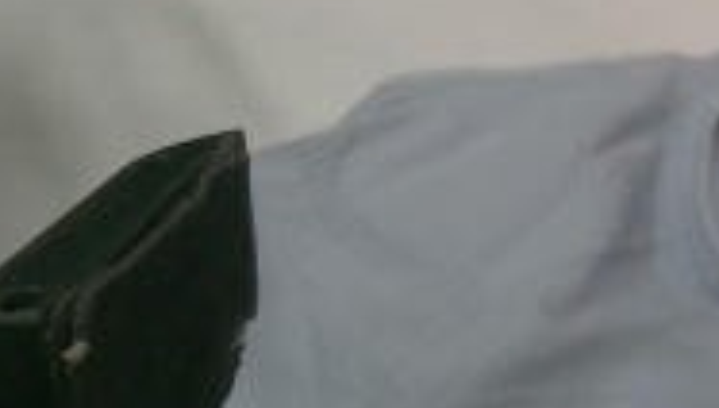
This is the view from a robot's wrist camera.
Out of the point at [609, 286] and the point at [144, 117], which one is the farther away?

The point at [144, 117] is more distant.

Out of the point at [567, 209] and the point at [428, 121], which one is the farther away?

The point at [428, 121] is more distant.

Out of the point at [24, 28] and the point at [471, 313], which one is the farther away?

The point at [24, 28] is more distant.

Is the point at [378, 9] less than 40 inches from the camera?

Yes.

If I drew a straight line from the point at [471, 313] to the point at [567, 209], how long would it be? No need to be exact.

Just about 2 inches.

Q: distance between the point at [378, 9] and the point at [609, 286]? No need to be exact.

Estimated: 10 inches.

